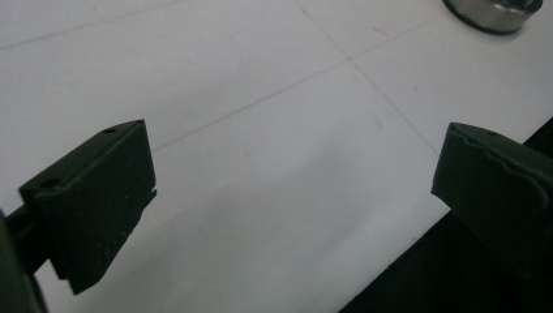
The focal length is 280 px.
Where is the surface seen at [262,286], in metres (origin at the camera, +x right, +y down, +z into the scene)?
(-0.005, 0.053, 0.114)

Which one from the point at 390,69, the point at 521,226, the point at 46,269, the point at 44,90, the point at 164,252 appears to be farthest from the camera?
the point at 390,69

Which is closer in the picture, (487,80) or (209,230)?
(209,230)

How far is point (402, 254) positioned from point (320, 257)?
4.0 centimetres

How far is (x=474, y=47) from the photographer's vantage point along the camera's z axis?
0.707ft

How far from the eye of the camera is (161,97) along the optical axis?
0.474 feet

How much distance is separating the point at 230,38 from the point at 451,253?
16.8cm

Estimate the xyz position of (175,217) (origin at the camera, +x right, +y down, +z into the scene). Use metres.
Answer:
(-0.042, 0.026, 0.120)

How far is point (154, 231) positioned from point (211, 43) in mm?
112

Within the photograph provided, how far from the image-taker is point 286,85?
0.16 m

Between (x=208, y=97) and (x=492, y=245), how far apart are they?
0.433 ft

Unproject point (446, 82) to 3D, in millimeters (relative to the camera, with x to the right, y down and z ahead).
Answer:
(117, -50, 192)

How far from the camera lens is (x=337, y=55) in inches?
7.21

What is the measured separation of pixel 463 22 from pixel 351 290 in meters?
0.23

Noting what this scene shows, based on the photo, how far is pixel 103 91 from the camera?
0.14 metres

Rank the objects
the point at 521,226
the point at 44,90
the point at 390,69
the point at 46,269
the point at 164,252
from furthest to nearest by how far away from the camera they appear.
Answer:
the point at 390,69 → the point at 44,90 → the point at 164,252 → the point at 46,269 → the point at 521,226

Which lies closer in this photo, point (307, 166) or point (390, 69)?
point (307, 166)

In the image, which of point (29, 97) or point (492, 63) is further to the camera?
point (492, 63)

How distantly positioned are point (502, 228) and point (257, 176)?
0.09m

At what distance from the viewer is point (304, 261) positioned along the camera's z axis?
0.399 ft

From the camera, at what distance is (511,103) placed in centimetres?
19.4

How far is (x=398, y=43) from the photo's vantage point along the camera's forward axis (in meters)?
0.20

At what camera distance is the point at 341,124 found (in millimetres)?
159
